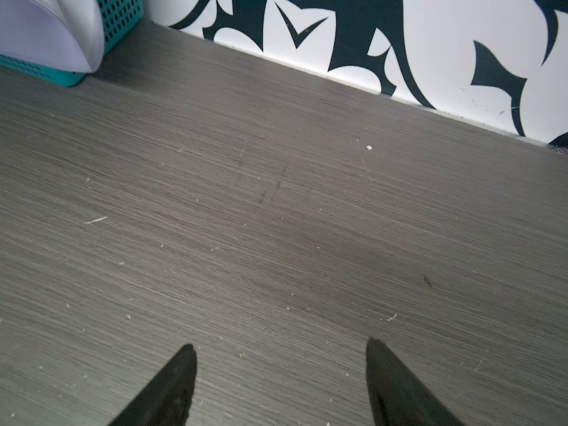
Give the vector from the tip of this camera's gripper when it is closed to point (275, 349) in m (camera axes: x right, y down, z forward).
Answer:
(-0.007, 0.073, 0.137)

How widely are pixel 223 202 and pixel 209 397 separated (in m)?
0.184

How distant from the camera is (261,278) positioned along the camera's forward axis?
257mm

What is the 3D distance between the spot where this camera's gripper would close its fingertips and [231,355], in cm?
16.0

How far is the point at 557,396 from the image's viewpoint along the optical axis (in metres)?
0.231

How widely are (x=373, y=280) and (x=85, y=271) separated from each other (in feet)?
1.008

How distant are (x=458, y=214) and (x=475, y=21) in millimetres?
231

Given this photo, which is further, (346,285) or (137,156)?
(137,156)

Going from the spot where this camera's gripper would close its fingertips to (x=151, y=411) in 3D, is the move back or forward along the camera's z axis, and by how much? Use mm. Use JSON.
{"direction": "back", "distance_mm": 32}

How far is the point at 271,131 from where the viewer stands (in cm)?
34.4

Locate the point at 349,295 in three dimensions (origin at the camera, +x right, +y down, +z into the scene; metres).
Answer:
(0.070, 0.084, 0.256)

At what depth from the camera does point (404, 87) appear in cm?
39.7

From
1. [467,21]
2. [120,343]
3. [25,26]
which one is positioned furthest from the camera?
[467,21]

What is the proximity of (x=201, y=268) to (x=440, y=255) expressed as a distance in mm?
276

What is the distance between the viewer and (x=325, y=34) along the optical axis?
0.376 m

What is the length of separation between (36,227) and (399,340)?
1.334 ft

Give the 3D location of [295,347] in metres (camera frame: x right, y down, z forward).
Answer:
(0.011, 0.123, 0.232)

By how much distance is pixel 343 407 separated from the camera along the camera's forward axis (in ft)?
0.705

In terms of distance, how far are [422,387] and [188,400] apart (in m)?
0.076

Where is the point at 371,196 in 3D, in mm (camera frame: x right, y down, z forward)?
(114, -20, 311)

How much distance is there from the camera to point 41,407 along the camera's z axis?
0.202 metres

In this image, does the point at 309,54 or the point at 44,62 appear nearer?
the point at 44,62

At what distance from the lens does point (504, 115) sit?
377 mm

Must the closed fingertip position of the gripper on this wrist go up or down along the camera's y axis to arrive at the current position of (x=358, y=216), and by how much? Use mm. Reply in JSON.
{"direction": "up", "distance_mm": 47}

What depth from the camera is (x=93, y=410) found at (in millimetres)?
203

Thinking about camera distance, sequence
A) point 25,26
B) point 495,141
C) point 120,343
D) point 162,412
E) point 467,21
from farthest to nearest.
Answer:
point 495,141
point 467,21
point 25,26
point 120,343
point 162,412

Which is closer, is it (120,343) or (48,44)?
(120,343)
